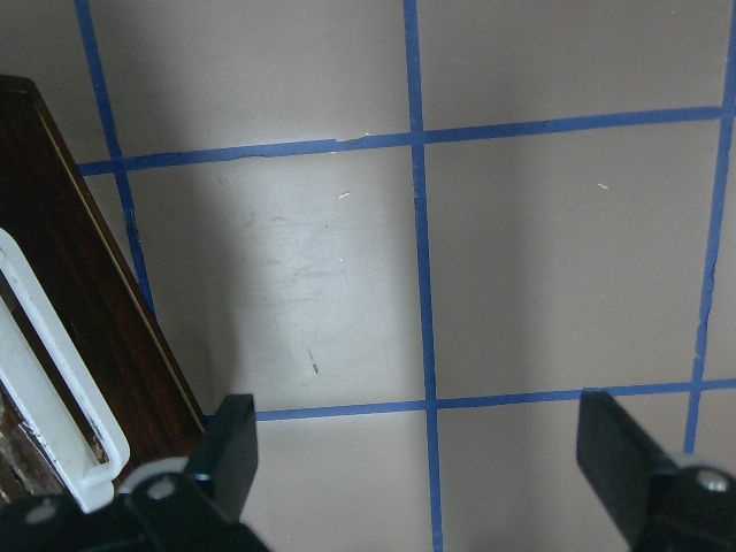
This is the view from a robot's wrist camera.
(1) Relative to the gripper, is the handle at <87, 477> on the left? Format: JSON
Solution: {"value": true}
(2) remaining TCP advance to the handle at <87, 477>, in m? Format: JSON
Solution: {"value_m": 0.133}
